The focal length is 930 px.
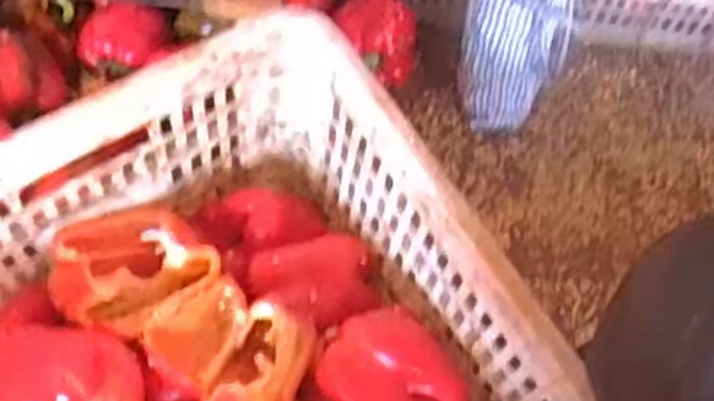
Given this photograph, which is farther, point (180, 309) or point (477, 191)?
point (477, 191)

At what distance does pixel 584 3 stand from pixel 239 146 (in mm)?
507

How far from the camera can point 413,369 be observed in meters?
0.64

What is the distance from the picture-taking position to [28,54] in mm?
996

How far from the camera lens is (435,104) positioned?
3.529 feet

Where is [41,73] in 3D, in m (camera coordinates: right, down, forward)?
(-0.326, -0.132, 0.991)

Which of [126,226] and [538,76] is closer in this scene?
[126,226]

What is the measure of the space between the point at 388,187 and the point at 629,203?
46.4 centimetres

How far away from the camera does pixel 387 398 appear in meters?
0.64

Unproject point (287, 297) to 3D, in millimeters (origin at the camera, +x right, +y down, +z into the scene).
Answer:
(-50, 72, 692)

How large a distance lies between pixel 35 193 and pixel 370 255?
0.816ft

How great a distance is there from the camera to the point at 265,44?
0.62 m

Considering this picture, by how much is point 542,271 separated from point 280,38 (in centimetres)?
45.7

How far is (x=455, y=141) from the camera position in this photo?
1050mm

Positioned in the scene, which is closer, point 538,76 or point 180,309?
point 180,309

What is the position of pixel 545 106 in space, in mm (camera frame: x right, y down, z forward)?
(221, -110, 1077)

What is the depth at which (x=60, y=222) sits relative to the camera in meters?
0.66

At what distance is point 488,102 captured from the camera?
1.01 metres

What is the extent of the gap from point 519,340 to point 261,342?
18.1 cm

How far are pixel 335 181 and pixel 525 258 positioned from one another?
30.8 cm

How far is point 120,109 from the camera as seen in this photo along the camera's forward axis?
59.1 centimetres
